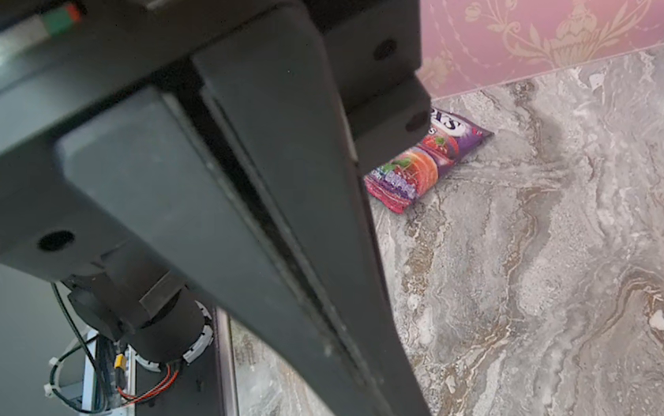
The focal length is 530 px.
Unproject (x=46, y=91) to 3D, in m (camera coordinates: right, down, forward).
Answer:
(-0.042, -0.015, 0.098)

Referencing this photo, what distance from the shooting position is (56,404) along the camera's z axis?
522 millimetres

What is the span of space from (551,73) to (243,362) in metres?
0.525

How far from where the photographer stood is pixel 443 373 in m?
0.452

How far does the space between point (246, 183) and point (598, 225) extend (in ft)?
1.704

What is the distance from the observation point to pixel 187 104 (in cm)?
9.9

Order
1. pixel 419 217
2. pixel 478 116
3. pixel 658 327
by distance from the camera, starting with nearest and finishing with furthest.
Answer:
pixel 658 327 → pixel 419 217 → pixel 478 116

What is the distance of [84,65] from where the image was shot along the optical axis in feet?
0.322

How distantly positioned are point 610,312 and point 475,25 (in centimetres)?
42.6

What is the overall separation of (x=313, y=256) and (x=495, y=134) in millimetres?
599

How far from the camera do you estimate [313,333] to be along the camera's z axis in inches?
3.57

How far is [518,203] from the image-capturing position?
566 millimetres

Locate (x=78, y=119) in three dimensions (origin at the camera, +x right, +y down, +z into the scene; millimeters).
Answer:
(-37, -12, 97)

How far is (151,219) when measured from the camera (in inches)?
3.69

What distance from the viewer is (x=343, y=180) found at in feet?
0.313

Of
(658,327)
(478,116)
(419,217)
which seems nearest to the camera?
(658,327)

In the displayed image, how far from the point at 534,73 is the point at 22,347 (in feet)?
2.304

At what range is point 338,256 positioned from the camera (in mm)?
93

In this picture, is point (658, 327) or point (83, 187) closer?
point (83, 187)

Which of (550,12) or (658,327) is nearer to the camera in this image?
(658,327)

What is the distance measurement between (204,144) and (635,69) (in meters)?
0.749

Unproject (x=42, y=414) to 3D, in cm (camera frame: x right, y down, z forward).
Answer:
(-24.4, 17.3, 51.9)
